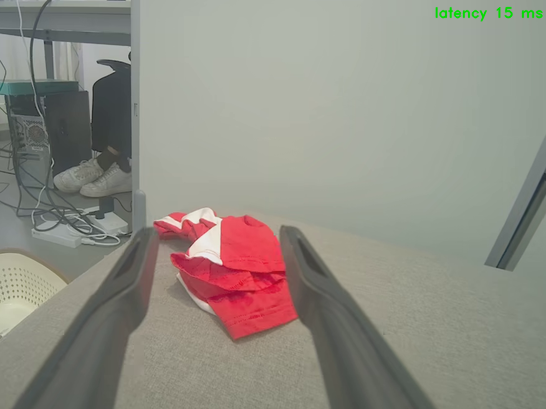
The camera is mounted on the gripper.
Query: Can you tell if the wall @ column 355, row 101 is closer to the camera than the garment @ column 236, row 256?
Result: nope
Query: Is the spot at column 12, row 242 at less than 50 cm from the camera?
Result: nope
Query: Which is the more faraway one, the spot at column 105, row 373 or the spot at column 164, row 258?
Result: the spot at column 164, row 258
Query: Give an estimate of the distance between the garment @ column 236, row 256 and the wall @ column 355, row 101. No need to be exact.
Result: 55 cm
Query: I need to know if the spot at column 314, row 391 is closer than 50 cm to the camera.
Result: yep
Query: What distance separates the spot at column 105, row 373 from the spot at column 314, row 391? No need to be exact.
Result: 23 cm
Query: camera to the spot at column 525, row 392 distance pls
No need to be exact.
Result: 27 cm
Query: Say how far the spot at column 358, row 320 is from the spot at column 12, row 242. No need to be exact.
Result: 135 cm
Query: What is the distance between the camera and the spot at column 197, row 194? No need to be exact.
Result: 90 cm
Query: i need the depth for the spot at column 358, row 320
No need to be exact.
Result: 7 cm
